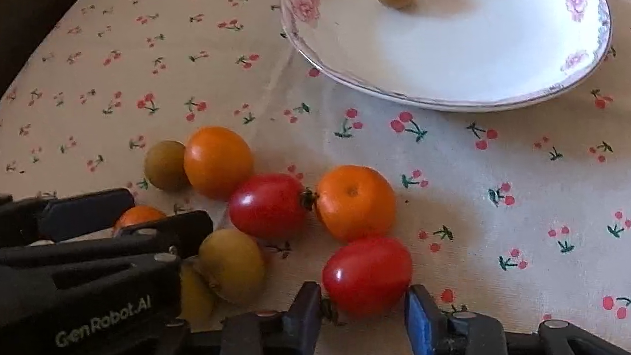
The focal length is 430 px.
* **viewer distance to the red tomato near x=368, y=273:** 0.154 metres.
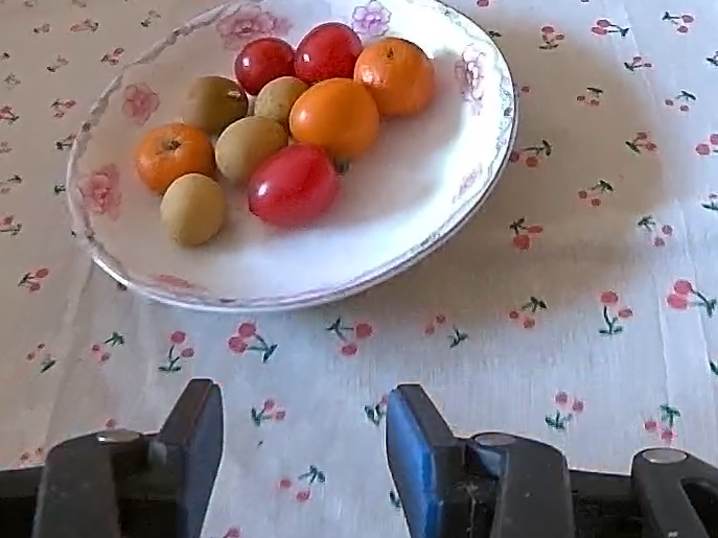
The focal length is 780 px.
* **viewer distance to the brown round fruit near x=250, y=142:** 0.314 metres.
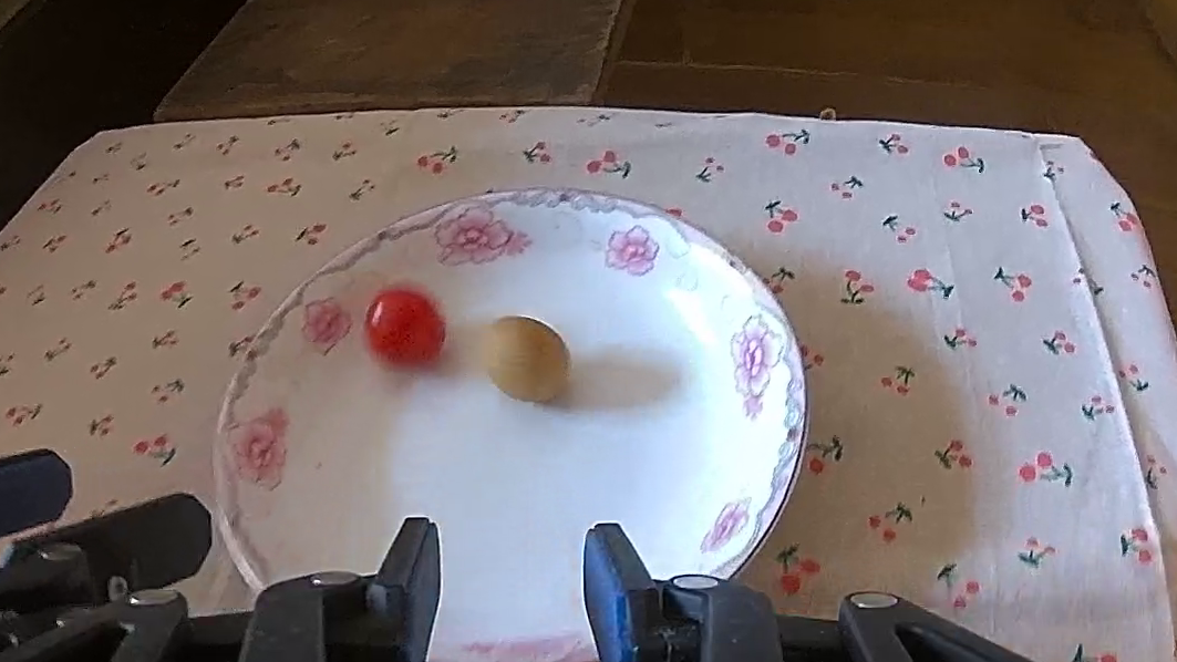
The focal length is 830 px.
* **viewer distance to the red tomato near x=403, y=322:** 0.287 metres.
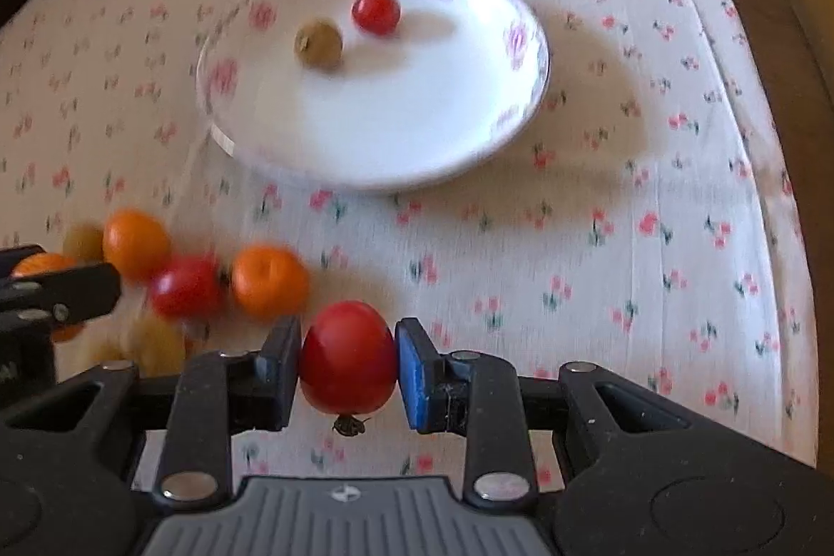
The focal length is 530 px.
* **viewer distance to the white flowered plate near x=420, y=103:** 0.278 metres.
